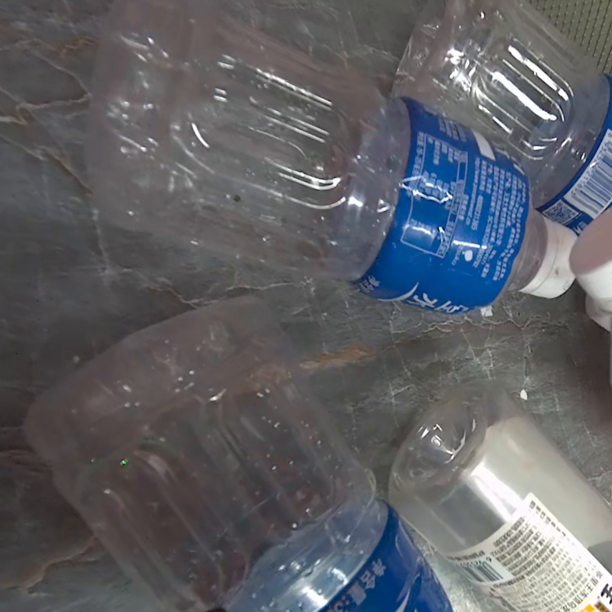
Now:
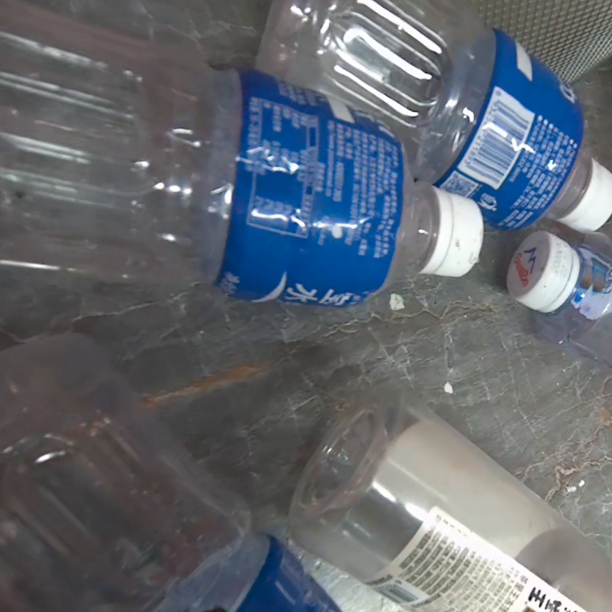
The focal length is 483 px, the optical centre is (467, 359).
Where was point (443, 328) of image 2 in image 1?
[524, 339]
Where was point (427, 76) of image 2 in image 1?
[552, 117]
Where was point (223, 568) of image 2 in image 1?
[362, 515]
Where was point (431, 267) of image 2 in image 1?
[530, 287]
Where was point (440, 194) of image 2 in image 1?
[548, 224]
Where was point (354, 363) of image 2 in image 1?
[446, 359]
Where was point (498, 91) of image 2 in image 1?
[609, 133]
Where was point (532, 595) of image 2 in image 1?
[604, 590]
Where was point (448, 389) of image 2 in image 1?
[524, 395]
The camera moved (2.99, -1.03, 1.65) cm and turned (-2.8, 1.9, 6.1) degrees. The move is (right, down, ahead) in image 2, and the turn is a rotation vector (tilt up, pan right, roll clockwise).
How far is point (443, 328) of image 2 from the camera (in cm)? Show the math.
In image 1: (524, 339)
Lens distortion: small
Without the rotation = (524, 339) rotated by (2.8, -1.9, -6.1) degrees = (504, 310)
Shift in x = 504 - 443 = 61 px
Pixels from centre = 504 - 467 = 37 px
Depth = (focal length * move right - pixels from centre * move ahead) / shift = (483 * 2.99 - 37 * 1.65) / 61 = (1444.17 - 61.05) / 61 = 1383.12 / 61 = 22.7 cm
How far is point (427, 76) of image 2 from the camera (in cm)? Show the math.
In image 1: (552, 117)
Lens distortion: small, but non-square pixels can throw off triangulation
Depth by eye ~ 16.3 cm
